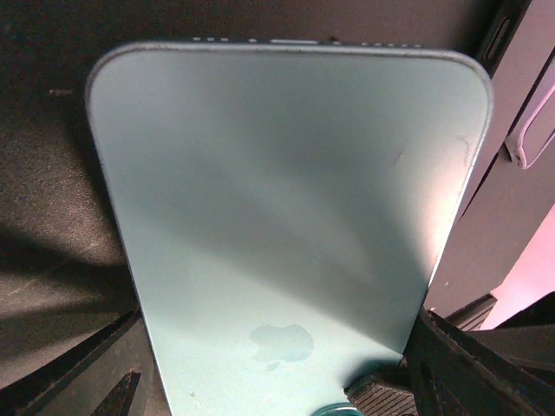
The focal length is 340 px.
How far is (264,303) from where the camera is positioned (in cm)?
8.4

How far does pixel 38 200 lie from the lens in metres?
0.070

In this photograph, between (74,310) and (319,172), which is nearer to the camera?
(319,172)

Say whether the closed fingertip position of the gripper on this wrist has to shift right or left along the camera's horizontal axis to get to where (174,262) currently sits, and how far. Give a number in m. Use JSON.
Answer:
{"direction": "left", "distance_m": 0.023}

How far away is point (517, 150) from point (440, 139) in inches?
8.54

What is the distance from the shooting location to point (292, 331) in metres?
0.090

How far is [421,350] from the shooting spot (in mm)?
88

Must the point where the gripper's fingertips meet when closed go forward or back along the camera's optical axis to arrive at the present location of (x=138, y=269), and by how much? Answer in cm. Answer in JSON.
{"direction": "back", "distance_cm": 2.1}

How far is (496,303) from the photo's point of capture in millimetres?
645

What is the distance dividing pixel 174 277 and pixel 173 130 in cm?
3.4

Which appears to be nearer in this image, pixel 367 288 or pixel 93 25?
pixel 93 25

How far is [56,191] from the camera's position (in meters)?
0.072

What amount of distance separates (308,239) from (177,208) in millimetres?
28

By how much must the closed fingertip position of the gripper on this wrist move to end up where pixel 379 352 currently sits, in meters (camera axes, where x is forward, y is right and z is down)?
(0.002, 0.028, 0.008)

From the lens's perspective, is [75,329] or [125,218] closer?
[125,218]

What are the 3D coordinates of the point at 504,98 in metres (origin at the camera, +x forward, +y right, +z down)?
(0.169, 0.113, -0.056)

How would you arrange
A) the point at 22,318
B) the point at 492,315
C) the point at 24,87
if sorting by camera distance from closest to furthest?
the point at 24,87
the point at 22,318
the point at 492,315

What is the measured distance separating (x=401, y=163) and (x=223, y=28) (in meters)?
0.050

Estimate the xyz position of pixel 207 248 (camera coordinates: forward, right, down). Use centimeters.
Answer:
(7.4, -1.5, 0.8)

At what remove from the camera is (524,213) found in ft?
1.333

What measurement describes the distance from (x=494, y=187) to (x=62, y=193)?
29.9 cm

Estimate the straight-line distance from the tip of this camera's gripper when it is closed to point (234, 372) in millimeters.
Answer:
19

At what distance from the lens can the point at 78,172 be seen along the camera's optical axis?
73mm

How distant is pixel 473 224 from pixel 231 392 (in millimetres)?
263

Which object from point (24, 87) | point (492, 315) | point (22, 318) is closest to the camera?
point (24, 87)

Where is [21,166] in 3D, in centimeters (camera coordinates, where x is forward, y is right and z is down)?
(6.6, -5.0, -0.9)

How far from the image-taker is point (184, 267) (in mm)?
76
